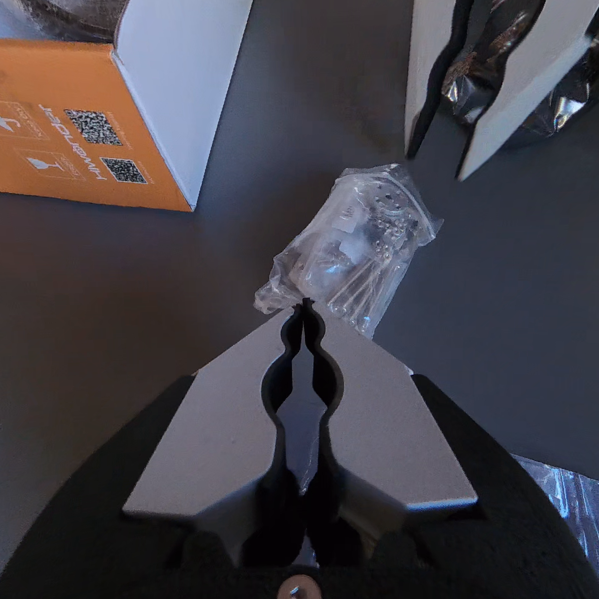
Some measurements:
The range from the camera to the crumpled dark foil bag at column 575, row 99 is 0.198 metres.
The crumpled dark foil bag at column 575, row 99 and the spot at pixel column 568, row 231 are 0.065 metres apart.
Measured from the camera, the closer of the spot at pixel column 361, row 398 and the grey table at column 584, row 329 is the spot at pixel column 361, row 398.
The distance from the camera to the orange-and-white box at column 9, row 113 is 0.167 metres.
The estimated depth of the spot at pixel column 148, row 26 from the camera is 0.160 metres.
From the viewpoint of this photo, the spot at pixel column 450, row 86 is 0.227 metres away.
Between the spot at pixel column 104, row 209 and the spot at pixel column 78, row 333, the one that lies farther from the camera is the spot at pixel column 104, row 209.
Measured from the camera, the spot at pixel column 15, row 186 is 0.217 metres away.
